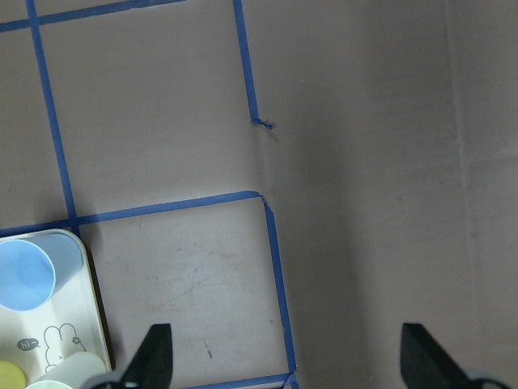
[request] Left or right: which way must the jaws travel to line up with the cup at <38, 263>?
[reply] left
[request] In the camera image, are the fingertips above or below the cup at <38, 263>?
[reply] below
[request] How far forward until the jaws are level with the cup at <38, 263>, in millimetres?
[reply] 292
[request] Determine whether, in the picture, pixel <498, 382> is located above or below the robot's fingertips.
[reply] below
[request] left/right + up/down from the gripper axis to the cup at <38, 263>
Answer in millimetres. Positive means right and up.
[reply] -288, -59
